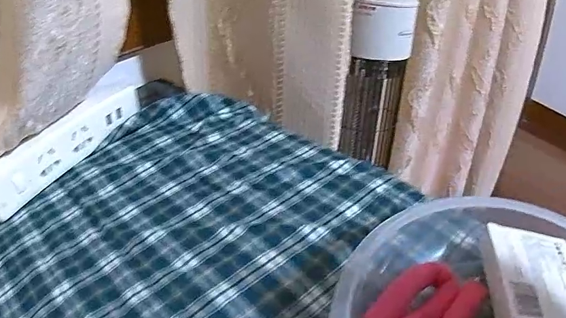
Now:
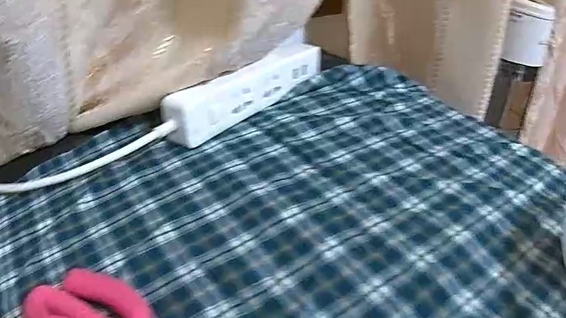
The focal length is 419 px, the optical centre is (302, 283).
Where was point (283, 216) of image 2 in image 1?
[54, 294]
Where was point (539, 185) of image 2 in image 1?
[354, 210]
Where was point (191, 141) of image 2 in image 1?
[1, 215]
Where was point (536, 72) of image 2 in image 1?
[406, 65]
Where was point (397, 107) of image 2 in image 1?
[210, 138]
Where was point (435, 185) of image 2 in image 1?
[217, 233]
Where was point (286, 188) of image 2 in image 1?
[66, 260]
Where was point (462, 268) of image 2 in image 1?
out of view
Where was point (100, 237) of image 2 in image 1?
out of view
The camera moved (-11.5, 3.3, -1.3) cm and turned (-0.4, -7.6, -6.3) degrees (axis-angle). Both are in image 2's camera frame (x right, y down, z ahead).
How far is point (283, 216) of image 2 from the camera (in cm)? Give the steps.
In image 1: (54, 294)
Lens distortion: too large to triangulate
Estimated depth ≈ 27.0 cm
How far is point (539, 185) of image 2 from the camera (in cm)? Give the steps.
In image 1: (354, 210)
Lens distortion: too large to triangulate
Estimated depth ≈ 30.2 cm
